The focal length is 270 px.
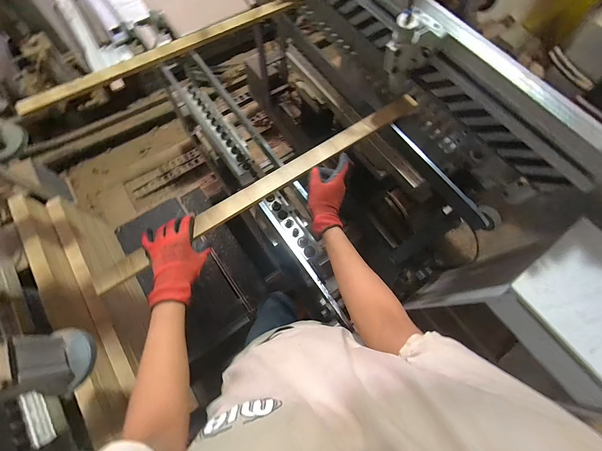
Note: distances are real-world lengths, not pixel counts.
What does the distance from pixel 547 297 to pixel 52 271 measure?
4.253ft

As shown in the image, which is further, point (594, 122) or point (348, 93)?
point (348, 93)

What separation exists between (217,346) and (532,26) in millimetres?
2083

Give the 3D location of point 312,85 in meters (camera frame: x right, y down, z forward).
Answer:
(0.041, -0.493, 0.955)

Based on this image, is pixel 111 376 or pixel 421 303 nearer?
pixel 111 376

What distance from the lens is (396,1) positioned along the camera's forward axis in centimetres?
56.6

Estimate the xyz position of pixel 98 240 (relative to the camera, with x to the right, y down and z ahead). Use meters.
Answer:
(-0.769, 0.059, 1.029)

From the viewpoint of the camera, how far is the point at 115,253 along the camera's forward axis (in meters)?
1.099

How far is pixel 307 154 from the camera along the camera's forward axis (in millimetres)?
657

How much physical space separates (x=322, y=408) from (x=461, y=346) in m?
0.213

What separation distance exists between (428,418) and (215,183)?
125.9 centimetres

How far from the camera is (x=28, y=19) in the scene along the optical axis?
3.772ft

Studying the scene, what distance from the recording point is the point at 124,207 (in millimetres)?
1466

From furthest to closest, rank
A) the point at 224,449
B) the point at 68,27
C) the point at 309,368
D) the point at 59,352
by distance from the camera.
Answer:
the point at 68,27 → the point at 59,352 → the point at 309,368 → the point at 224,449

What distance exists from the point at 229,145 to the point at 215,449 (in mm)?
747

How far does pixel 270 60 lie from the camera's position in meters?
1.300

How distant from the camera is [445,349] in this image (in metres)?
0.359

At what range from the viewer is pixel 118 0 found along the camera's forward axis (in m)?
1.639

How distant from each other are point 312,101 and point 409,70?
1.408ft

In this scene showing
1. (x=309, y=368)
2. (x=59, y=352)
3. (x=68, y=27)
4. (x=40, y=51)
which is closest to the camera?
(x=309, y=368)

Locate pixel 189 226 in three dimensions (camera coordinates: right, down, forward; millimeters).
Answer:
(-227, 1, 553)

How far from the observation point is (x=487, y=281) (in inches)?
42.80

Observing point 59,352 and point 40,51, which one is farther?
point 40,51
